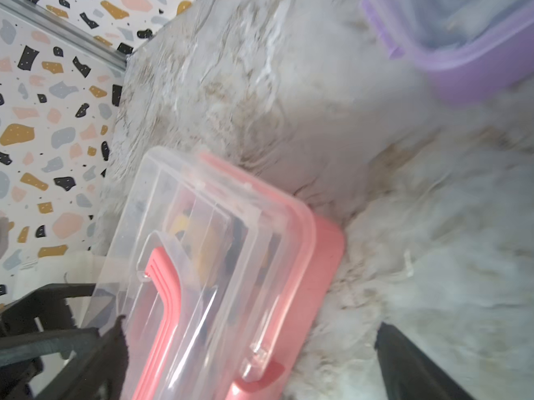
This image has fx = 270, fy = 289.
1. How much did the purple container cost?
The photo doesn't show what it cost.
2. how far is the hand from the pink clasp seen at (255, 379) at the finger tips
9.9 cm
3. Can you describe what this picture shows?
A pink container with a clear lid sits on a grey and brown marble-patterned surface, with part of a black gripper beside it. Part of a purple container is visible at the upper right. In the upper left is a white terrazzo-style pattern with orange, pink, grey and black flecks.
